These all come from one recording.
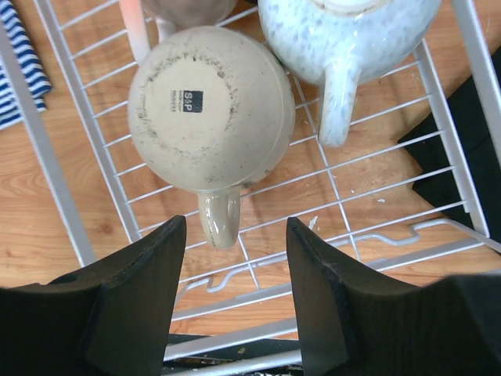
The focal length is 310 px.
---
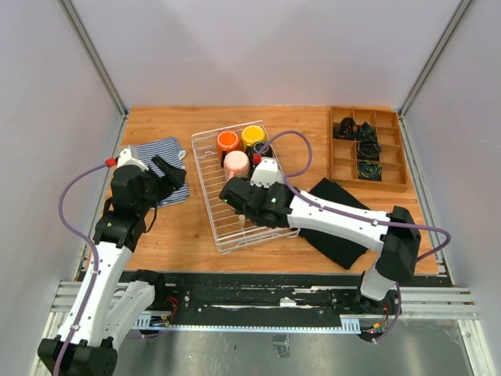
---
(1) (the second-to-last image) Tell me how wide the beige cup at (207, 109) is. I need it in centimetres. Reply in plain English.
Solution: Probably around 9 cm.
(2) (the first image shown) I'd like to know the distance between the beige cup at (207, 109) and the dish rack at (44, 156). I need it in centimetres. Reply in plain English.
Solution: Close to 13 cm.
